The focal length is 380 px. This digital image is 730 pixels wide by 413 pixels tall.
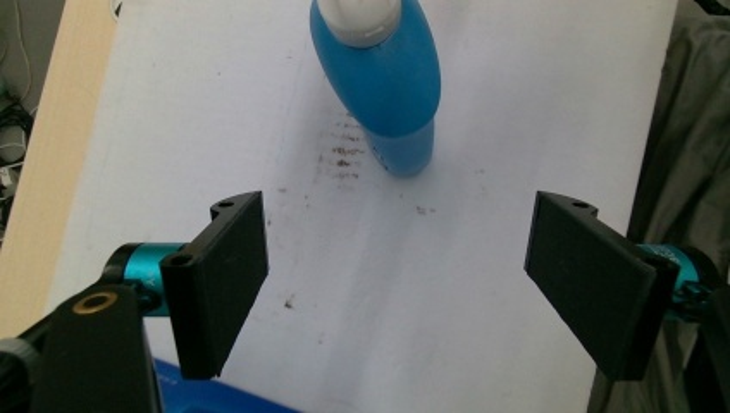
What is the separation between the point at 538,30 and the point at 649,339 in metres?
0.315

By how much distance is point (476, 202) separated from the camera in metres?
0.314

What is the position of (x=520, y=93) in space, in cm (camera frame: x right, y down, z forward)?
(13.1, -9.5, 31.4)

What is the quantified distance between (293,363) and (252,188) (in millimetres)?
162

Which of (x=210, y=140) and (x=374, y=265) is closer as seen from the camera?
(x=374, y=265)

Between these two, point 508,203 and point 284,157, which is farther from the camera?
point 284,157

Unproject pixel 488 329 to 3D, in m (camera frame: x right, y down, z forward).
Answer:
(0.101, 0.101, 0.306)

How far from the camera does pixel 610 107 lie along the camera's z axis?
0.304 metres

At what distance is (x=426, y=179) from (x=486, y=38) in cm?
13.3

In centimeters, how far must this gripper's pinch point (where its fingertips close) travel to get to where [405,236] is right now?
21.0

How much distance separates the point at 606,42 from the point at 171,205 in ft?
1.352

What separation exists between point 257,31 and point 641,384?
0.469 m

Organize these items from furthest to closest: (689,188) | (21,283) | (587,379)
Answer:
(21,283) → (689,188) → (587,379)

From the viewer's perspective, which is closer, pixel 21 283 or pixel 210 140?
pixel 210 140

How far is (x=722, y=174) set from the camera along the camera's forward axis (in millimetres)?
301

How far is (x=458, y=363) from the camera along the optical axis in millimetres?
308

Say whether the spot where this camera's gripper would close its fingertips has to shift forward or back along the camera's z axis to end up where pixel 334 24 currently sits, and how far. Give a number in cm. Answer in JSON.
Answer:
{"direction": "forward", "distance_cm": 3.1}

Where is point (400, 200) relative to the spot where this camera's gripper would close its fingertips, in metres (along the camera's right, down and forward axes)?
(0.021, -0.013, 0.210)

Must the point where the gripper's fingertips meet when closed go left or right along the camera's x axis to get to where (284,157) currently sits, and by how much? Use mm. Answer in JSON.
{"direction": "left", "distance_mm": 83}

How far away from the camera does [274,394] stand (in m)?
0.329

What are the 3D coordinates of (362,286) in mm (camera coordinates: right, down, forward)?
(-2, 69, 324)

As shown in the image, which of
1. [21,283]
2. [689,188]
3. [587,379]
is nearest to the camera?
[587,379]

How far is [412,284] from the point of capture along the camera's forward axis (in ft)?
1.042

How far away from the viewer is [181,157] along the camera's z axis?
1.175ft

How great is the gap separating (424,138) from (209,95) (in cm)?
24.3

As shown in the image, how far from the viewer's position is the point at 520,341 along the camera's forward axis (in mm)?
302

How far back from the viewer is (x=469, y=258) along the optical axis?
312 mm
